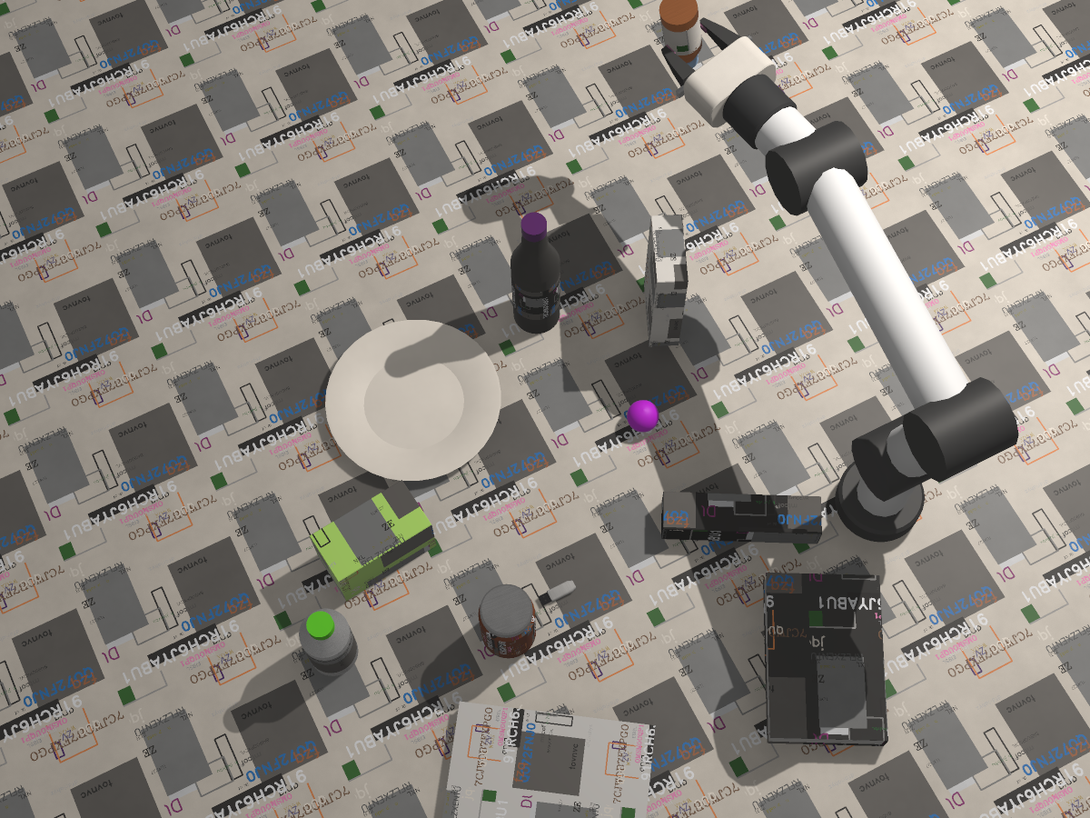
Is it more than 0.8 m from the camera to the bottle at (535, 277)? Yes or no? yes
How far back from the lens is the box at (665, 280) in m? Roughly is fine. Maybe 1.9 m.
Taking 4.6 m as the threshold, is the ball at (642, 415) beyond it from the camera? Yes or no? no
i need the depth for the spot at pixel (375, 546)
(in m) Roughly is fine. Roughly 1.9 m.
